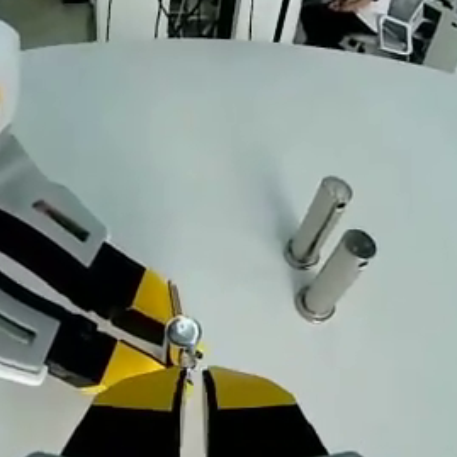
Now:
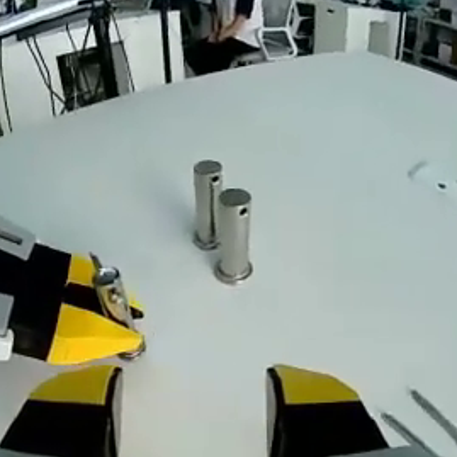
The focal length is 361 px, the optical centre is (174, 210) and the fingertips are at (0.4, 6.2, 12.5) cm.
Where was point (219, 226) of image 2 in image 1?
[325, 257]
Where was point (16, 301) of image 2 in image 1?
[61, 329]
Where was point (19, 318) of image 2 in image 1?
[61, 355]
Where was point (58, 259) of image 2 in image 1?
[128, 271]
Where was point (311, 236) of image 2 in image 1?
[399, 293]
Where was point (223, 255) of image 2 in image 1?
[313, 286]
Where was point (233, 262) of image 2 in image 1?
[321, 299]
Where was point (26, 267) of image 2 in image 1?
[84, 276]
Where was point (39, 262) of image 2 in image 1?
[103, 271]
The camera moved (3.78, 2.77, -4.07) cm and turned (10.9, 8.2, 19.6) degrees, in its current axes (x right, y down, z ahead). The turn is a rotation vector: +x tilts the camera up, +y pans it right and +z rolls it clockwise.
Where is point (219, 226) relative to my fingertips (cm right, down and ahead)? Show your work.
Same point in image 1: (325, 257)
Lens distortion: too large to triangulate
Depth ≈ 22.1 cm
Right of the camera = (x - centre x) * depth / focal length = (219 - 174) * 22.1 / 361 = 2.8 cm
Down from the camera = (y - centre y) * depth / focal length = (226 - 210) * 22.1 / 361 = 1.0 cm
Offset = (right, down, depth) - fingertips = (2.8, 1.0, 22.1) - (0.4, 6.2, 12.5) = (2.4, -5.2, 9.6) cm
Between the fingers? no
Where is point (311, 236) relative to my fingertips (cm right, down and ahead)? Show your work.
Same point in image 1: (399, 293)
Lens distortion: too large to triangulate
Depth ≈ 26.7 cm
Right of the camera ≈ 10.8 cm
Down from the camera ≈ 2.1 cm
Offset = (right, down, depth) - fingertips = (10.8, 2.1, 26.7) - (0.4, 6.2, 12.5) = (10.4, -4.1, 14.2) cm
Between the fingers? no
